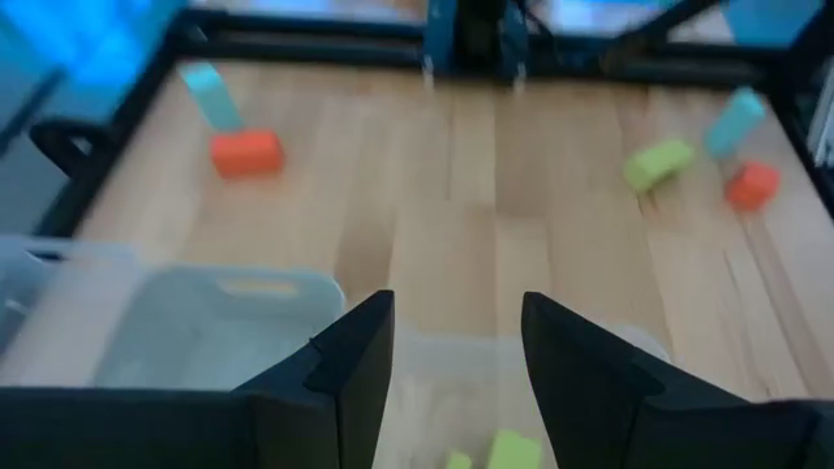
* **offset from gripper axis to the black frame rail seen at (x=482, y=39):** 0.057 meters to the right; 0.104 meters up
* **fingertips → the red block seen at (x=753, y=184):** 0.422 meters
